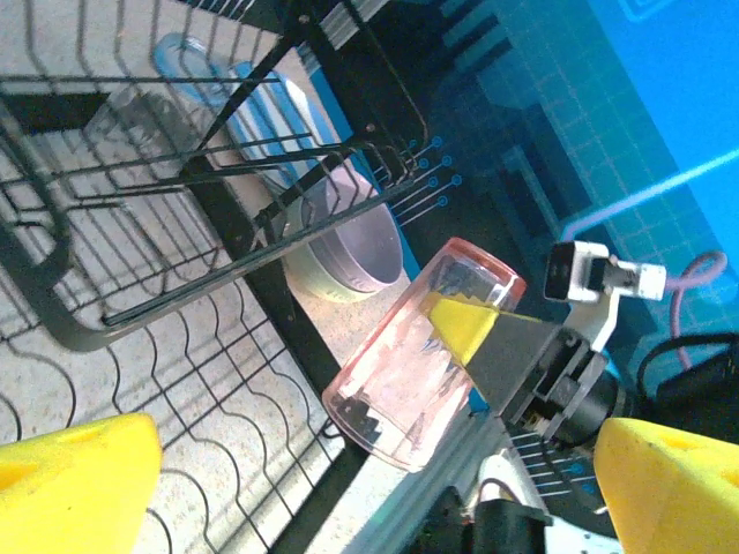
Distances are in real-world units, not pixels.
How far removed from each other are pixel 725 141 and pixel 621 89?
14.1 cm

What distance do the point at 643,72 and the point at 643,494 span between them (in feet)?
2.197

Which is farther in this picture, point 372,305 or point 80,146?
point 372,305

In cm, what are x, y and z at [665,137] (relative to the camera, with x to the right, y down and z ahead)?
(39.1, -18.3, 58.6)

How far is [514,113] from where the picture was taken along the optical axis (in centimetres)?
68.2

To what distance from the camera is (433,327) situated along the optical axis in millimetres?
270

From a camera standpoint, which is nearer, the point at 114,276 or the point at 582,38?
the point at 114,276

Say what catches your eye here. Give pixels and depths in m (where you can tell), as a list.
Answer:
- rack (231, 256)
- lavender bowl (346, 237)
- tumbler (422, 352): 0.271 m

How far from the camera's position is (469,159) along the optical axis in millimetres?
734

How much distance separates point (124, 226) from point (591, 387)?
1.323 ft

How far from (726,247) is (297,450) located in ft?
1.932

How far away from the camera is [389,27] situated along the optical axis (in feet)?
2.493

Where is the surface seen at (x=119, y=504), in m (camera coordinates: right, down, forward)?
(-0.045, 0.042, 0.081)

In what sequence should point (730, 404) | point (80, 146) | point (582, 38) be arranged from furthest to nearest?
point (582, 38), point (80, 146), point (730, 404)

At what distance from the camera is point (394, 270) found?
0.570 m

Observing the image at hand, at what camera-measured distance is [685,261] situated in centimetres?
60.2

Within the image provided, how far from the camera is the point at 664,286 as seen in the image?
28.2 cm

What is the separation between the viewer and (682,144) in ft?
1.897
